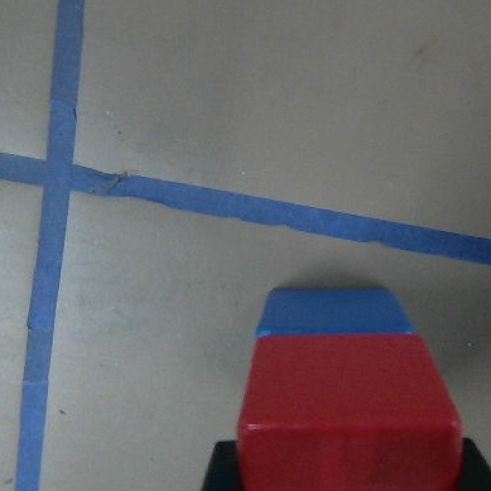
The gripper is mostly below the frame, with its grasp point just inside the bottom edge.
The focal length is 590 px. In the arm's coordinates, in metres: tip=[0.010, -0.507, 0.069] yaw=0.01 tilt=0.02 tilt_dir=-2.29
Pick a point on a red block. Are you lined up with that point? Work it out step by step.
Red block: at (351, 439)
Going straight down, the gripper lands at: (342, 471)
Gap right in the picture ≈ 0.001 m
Gap up in the picture ≈ 0.019 m
Picture right, in the arm's axes = (cos(yaw), sin(yaw)) = (cos(0.01), sin(0.01)) = (1.000, 0.010)
Picture up, in the arm's axes = (-sin(yaw), cos(yaw)) = (-0.010, 1.000)
Move = gap right * picture right + gap up * picture up = 0.001 * (1.000, 0.010) + 0.019 * (-0.010, 1.000) = (0.001, 0.019) m
New position = tip + move = (0.010, -0.507) + (0.001, 0.019) = (0.011, -0.488) m
Distance to move = sqrt(0.001^2 + 0.019^2) = 0.019 m
Lined up (within 0.02 m)? 0.019 < 0.02, so yes
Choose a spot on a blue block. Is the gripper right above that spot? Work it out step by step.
Blue block: at (294, 311)
Going straight down, the gripper lands at: (342, 471)
Gap right in the picture ≈ -0.014 m
Gap up in the picture ≈ 0.035 m
Picture right, in the arm's axes = (cos(yaw), sin(yaw)) = (cos(0.01), sin(0.01)) = (1.000, 0.010)
Picture up, in the arm's axes = (-sin(yaw), cos(yaw)) = (-0.010, 1.000)
Move = gap right * picture right + gap up * picture up = -0.014 * (1.000, 0.010) + 0.035 * (-0.010, 1.000) = (-0.014, 0.035) m
New position = tip + move = (0.010, -0.507) + (-0.014, 0.035) = (-0.004, -0.472) m
Distance to move = sqrt((-0.014)^2 + 0.035^2) = 0.038 m
Lined up (within 0.02 m)? 0.038 >= 0.02, so no
